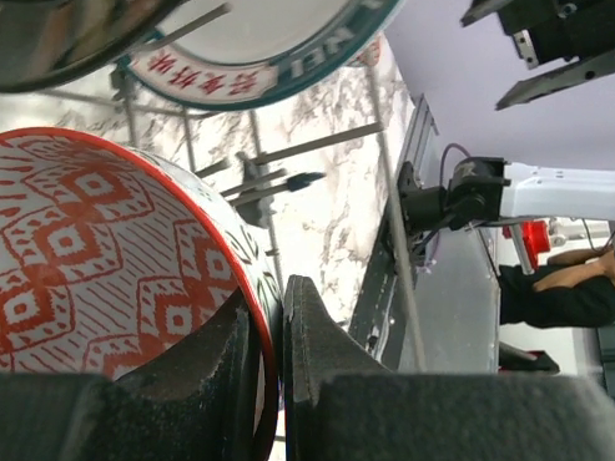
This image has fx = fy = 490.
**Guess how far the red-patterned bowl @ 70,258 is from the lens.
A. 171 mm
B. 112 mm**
A

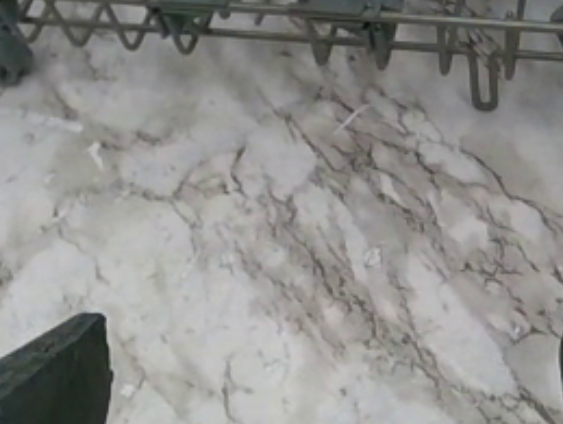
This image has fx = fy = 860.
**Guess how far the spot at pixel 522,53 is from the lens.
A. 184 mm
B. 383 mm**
B

